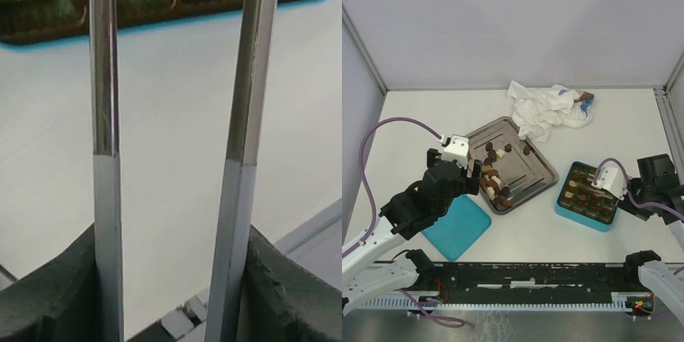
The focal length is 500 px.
Can you tell if the point at (284, 164) is more than 900 mm away from the camera? Answer yes or no.
=> no
Depth to the point at (70, 128), please. Answer in millimetres.
=> 301 mm or so.
What's the distance from my viewpoint to the point at (194, 170) in millimetres?
=> 348 mm or so.
Which of the point at (236, 28) or the point at (278, 256) is the shorter distance from the camera?
=> The closer one is the point at (278, 256).
